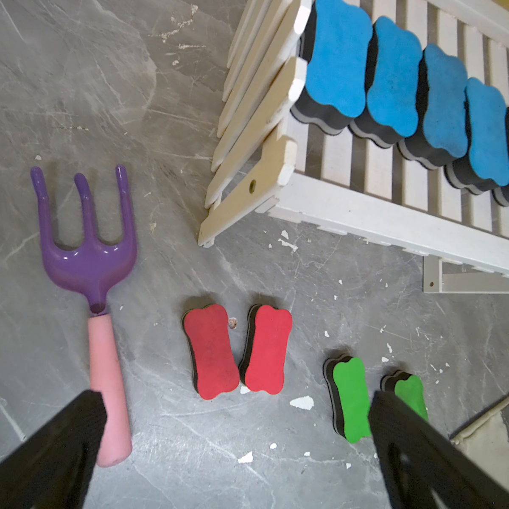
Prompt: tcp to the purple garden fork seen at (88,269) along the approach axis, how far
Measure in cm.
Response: 13.8

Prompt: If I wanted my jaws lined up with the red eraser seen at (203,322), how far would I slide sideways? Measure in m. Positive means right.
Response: -0.025

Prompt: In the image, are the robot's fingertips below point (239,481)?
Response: no

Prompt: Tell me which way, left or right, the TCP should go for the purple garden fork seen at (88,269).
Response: left

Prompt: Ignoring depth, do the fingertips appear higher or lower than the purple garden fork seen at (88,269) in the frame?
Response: lower

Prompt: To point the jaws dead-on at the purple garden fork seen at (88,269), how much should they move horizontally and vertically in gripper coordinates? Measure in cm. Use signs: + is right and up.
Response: -11.9, -3.3

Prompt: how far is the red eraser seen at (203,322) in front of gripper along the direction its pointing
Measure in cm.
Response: 12.9

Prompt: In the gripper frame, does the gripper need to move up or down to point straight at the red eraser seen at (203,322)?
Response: down

